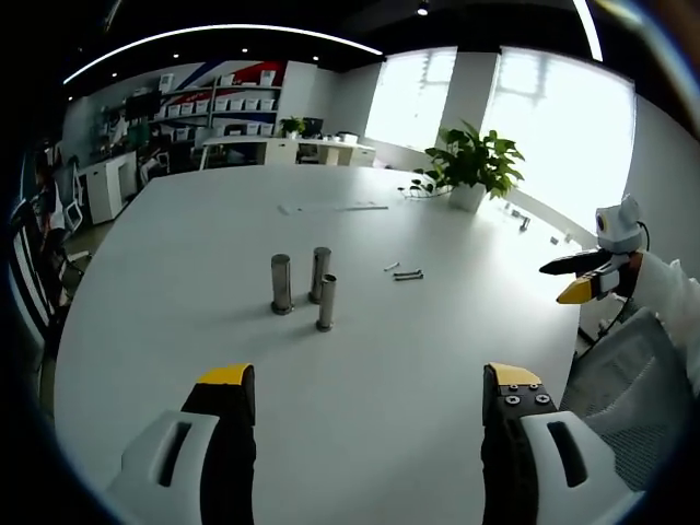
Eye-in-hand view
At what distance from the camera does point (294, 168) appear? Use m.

0.90 m.

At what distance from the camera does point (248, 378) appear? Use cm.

9 cm.

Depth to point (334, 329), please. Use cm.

24 cm.

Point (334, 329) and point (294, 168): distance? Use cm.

86 cm.

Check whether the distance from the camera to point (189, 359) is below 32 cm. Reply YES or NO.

YES.

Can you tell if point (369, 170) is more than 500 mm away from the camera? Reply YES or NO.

YES.

